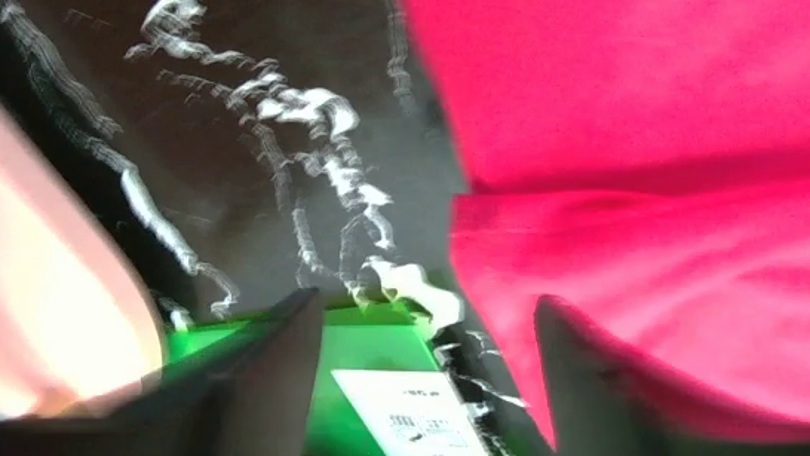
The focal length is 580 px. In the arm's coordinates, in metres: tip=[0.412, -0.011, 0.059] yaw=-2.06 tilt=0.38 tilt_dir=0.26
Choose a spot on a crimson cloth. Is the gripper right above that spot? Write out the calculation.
Crimson cloth: at (666, 55)
Going straight down, the gripper lands at: (454, 244)
Gap right in the image ≈ 0.048 m
Gap up in the image ≈ 0.057 m
Image right, in the arm's axes = (cos(yaw), sin(yaw)) = (cos(-2.06), sin(-2.06)) = (-0.470, -0.883)
Image up, in the arm's axes = (-sin(yaw), cos(yaw)) = (0.883, -0.470)
Move = gap right × image right + gap up × image up = 0.048 × (-0.470, -0.883) + 0.057 × (0.883, -0.470) = (0.028, -0.069) m
Goal = tip + move = (0.412, -0.011) + (0.028, -0.069) = (0.440, -0.080) m
Length of the move = √(0.028² + (-0.069)²) = 0.074 m
Lined up (within 0.02 m)? 0.074 ≥ 0.02, so no
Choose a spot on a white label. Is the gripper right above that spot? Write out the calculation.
White label: at (413, 412)
Going straight down, the gripper lands at: (454, 244)
Gap right in the image ≈ -0.016 m
Gap up in the image ≈ -0.090 m
Image right, in the arm's axes = (cos(yaw), sin(yaw)) = (cos(-2.06), sin(-2.06)) = (-0.470, -0.883)
Image up, in the arm's axes = (-sin(yaw), cos(yaw)) = (0.883, -0.470)
Move = gap right × image right + gap up × image up = -0.016 × (-0.470, -0.883) + (-0.090) × (0.883, -0.470) = (-0.072, 0.056) m
Goal = tip + move = (0.412, -0.011) + (-0.072, 0.056) = (0.340, 0.045) m
Length of the move = √((-0.072)² + 0.056²) = 0.091 m
Lined up (within 0.02 m)? 0.091 ≥ 0.02, so no
